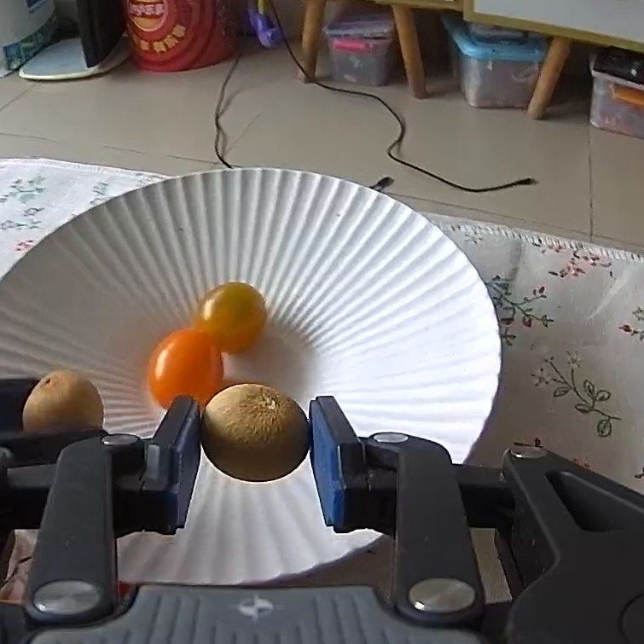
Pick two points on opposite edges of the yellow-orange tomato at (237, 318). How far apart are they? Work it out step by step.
Real span ≈ 2.7 cm
Opposite edges: (208, 293), (258, 337)
Span in pixels = sqrt((258 - 208)^2 + (337 - 293)^2) = 67 px
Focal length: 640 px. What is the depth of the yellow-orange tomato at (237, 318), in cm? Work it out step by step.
Distance = focal length * real span / span in pixels = 640 * 2.7 / 67 = 25.8 cm
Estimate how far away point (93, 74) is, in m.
1.309
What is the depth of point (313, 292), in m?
0.275
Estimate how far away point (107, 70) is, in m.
1.308
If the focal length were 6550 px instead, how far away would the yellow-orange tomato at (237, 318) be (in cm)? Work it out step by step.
Distance = focal length * real span / span in pixels = 6550 * 2.7 / 67 = 264.0 cm
